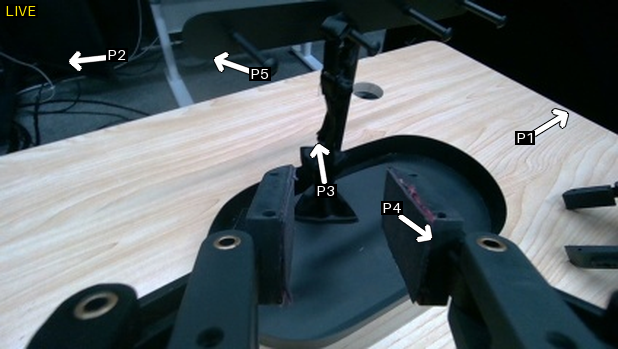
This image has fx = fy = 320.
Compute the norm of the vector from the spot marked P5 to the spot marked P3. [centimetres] 176.2
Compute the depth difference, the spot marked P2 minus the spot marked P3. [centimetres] 111.7
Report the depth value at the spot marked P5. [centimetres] 179.9
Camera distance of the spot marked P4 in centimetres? 7.4
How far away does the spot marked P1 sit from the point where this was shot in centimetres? 47.6
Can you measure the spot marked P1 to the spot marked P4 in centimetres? 55.1
